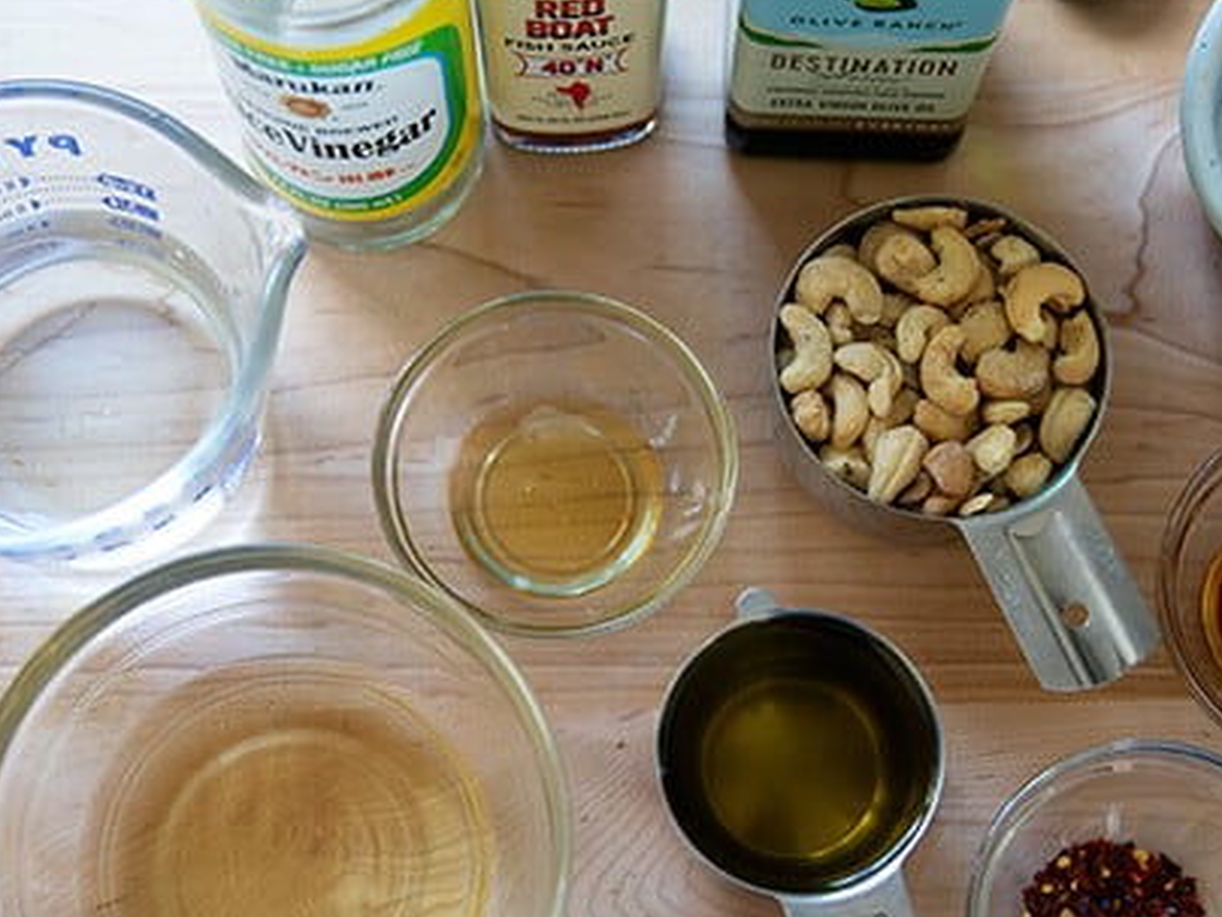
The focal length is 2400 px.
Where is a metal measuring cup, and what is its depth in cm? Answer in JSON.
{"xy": [1023, 537], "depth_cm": 53.5}
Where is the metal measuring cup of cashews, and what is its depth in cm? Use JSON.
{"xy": [966, 416], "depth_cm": 54.0}
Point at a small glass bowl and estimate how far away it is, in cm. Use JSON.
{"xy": [261, 854], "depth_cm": 54.4}
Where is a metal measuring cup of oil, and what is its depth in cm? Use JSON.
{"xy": [815, 809], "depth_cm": 55.0}
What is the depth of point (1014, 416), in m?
0.537
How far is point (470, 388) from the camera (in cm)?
55.8
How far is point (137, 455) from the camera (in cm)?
54.9
